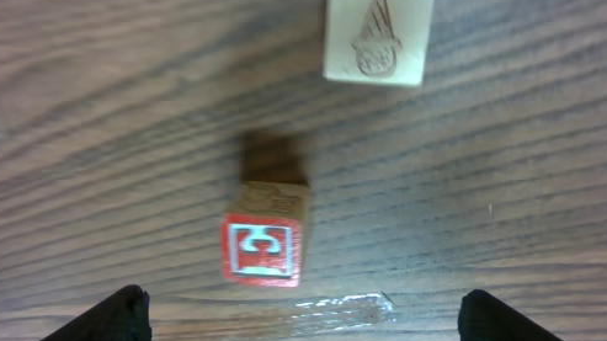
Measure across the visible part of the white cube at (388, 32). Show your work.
True size ≈ 3.0 cm
Edge pixels: (326, 28), (428, 35)
Size in pixels = sqrt((428 - 326)^2 + (35 - 28)^2) = 102 px
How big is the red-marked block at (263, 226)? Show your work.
True size ≈ 4.0 cm
Edge pixels: (257, 285), (268, 183)
Size in pixels = sqrt((268 - 257)^2 + (285 - 183)^2) = 103 px
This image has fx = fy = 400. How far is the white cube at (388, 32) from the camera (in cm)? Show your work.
Distance from the camera = focal length * true size / size in pixels = 400 * 3.0 / 102 = 11.8 cm
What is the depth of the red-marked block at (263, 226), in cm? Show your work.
Distance from the camera = focal length * true size / size in pixels = 400 * 4.0 / 103 = 15.5 cm
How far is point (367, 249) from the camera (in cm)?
17.8
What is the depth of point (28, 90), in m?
0.167
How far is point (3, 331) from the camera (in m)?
0.218
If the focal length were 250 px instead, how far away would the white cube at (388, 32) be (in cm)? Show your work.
Distance from the camera = focal length * true size / size in pixels = 250 * 3.0 / 102 = 7.4 cm
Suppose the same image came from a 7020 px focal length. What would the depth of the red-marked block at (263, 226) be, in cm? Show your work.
Distance from the camera = focal length * true size / size in pixels = 7020 * 4.0 / 103 = 272.6 cm
